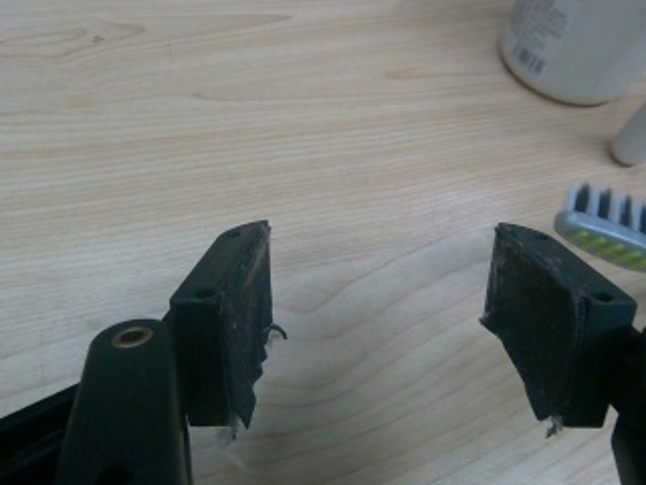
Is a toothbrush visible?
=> yes
